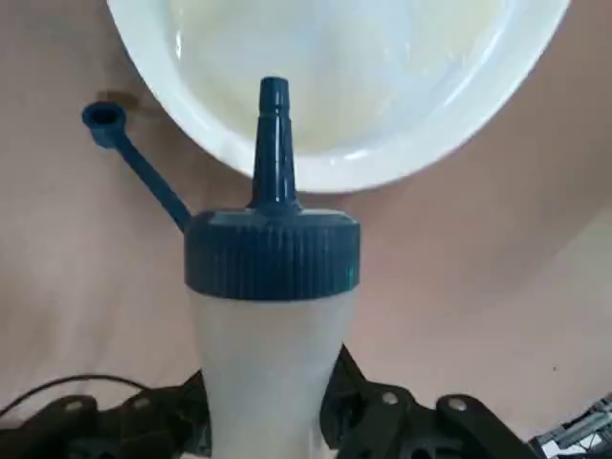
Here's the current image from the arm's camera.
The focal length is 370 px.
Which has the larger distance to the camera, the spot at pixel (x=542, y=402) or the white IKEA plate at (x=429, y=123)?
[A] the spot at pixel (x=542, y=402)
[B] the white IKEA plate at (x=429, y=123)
[A] the spot at pixel (x=542, y=402)

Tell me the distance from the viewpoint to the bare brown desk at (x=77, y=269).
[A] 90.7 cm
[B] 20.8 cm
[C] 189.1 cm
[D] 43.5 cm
[B] 20.8 cm

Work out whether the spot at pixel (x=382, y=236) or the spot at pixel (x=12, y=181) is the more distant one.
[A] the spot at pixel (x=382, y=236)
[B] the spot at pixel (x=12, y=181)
[A] the spot at pixel (x=382, y=236)

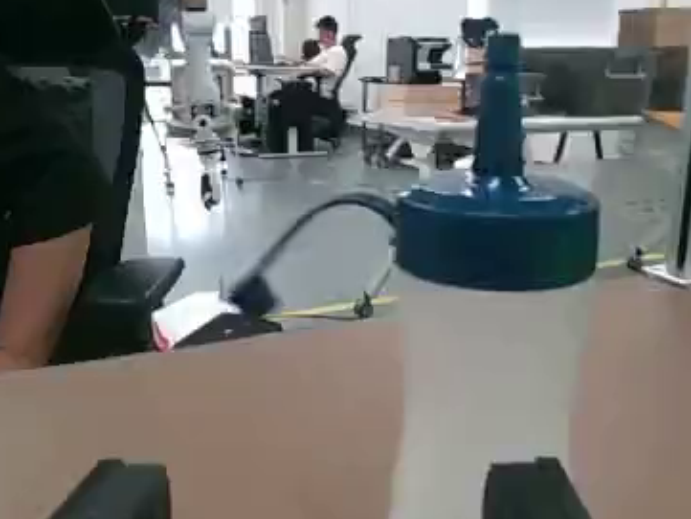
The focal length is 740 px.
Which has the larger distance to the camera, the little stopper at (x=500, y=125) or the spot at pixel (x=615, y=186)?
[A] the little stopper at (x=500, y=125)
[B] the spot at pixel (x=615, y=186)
[B] the spot at pixel (x=615, y=186)

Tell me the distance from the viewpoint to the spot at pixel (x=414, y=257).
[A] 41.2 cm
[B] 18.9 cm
[B] 18.9 cm

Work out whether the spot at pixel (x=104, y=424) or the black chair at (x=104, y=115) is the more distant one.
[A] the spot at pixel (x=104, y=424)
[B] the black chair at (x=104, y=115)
[B] the black chair at (x=104, y=115)

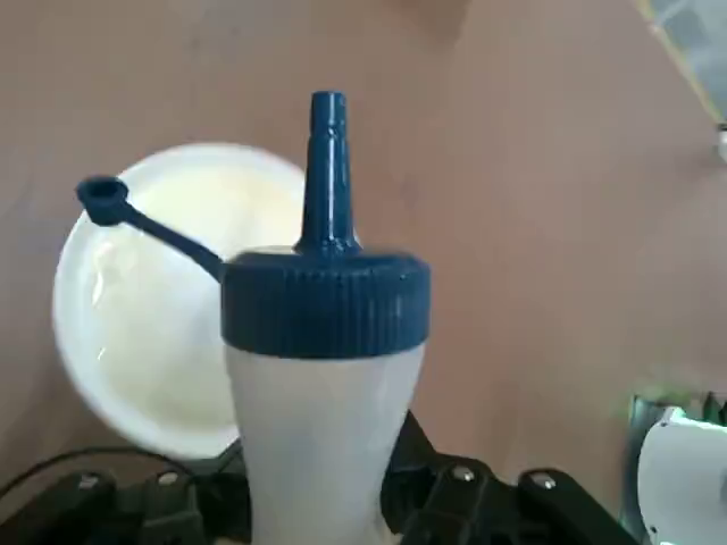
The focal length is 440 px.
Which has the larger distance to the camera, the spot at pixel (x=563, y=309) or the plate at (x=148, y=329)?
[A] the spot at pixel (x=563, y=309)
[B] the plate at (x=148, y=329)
[A] the spot at pixel (x=563, y=309)

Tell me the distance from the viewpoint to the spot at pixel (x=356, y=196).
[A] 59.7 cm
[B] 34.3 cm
[B] 34.3 cm

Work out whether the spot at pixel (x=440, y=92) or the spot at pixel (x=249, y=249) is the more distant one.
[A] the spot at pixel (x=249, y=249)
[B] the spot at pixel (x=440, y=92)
[B] the spot at pixel (x=440, y=92)

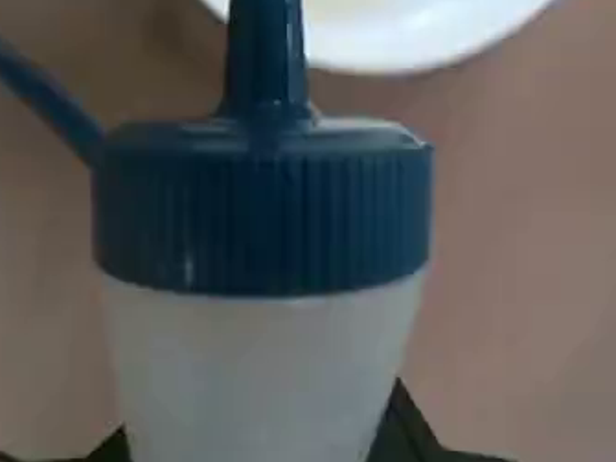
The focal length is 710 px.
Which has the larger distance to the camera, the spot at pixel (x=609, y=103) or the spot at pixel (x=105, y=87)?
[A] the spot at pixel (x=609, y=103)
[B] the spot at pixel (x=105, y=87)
[A] the spot at pixel (x=609, y=103)

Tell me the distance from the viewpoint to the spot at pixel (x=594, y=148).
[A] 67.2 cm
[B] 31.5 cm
[B] 31.5 cm

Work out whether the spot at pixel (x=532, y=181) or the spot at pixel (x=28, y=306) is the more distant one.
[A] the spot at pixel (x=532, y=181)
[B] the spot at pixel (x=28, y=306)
[A] the spot at pixel (x=532, y=181)

